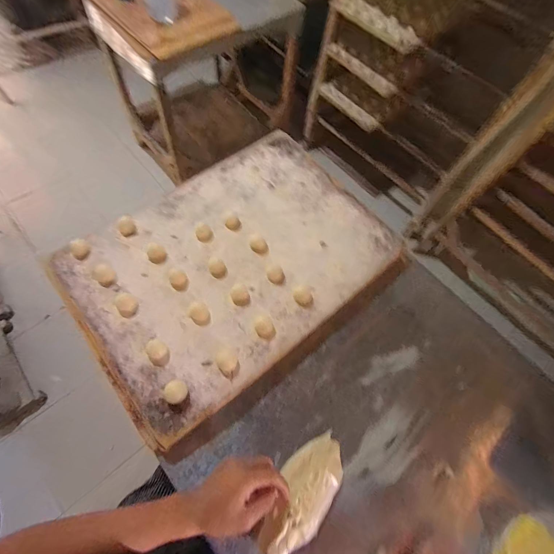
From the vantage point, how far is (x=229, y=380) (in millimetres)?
481

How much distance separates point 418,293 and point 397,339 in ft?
0.402

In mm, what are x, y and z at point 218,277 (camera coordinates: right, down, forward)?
(-113, 3, 559)

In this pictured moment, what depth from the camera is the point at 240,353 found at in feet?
1.641

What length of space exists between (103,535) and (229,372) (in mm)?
254

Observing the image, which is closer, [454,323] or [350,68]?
[454,323]

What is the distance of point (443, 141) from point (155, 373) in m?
1.661

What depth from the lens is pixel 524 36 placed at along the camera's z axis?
1.027 meters

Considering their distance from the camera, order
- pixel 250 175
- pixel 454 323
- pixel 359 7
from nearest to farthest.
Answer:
pixel 454 323
pixel 250 175
pixel 359 7

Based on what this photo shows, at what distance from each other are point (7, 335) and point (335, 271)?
158.5cm

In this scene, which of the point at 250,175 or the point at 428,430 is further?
the point at 250,175

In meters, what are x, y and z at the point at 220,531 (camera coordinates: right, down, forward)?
(-0.071, 0.318, 0.345)

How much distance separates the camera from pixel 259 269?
0.578 m

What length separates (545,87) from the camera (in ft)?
3.266

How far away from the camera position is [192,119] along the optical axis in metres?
1.845

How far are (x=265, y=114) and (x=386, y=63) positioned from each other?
973mm

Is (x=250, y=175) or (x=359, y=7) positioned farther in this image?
(x=359, y=7)

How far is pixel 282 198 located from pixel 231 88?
1842 millimetres

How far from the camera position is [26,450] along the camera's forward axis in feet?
3.831

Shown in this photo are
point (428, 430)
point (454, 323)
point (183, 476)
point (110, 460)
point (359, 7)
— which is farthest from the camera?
point (359, 7)

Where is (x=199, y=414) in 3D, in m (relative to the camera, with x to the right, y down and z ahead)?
(-0.124, 0.223, 0.454)

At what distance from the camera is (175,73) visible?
1.359 m

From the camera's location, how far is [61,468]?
1165 millimetres
